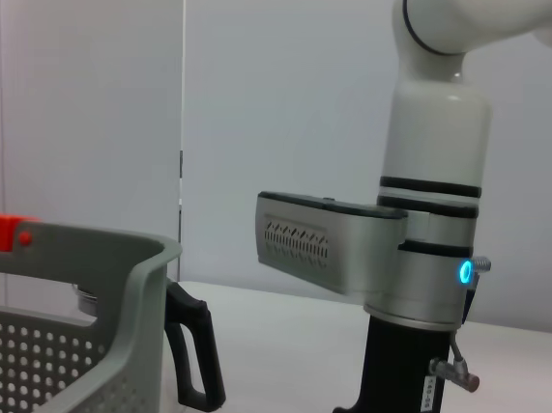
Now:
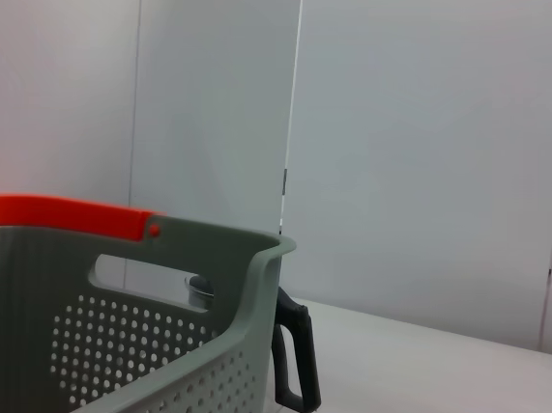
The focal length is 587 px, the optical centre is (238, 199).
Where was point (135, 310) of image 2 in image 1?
[11, 328]
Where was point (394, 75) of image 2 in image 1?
[286, 50]
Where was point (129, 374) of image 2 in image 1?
[10, 398]
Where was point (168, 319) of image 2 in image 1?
[49, 336]
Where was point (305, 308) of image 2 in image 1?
[203, 303]
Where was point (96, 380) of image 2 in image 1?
out of view
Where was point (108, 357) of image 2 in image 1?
out of view
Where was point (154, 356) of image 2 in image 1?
[36, 377]
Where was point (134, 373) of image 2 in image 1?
[16, 397]
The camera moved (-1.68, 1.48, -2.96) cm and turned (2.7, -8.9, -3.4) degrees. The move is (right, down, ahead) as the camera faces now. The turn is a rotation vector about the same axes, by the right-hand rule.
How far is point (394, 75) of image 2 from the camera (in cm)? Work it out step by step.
Match in image 1: (286, 50)
Lens distortion: small
With the camera's turn undone = (286, 50) rotated by (-2.7, 8.9, 3.4) degrees = (387, 82)
Disparity in x = 387 - 394 = -7 px, too small to triangulate
Depth ≈ 86.2 cm
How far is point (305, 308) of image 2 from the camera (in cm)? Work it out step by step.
Match in image 1: (203, 303)
Lens distortion: small
With the camera's turn undone = (203, 303) rotated by (-2.7, 8.9, 3.4) degrees = (287, 332)
Disparity in y = 332 - 308 = 24 px
Pixels from centre = 332 - 199 = 133 px
Depth = (focal length × move down - pixels from centre × move ahead) / disparity = (587 × 1.48 - 133 × (-2.96)) / 24 = (868.76 - (-393.68)) / 24 = 1262.44 / 24 = 52.6 cm
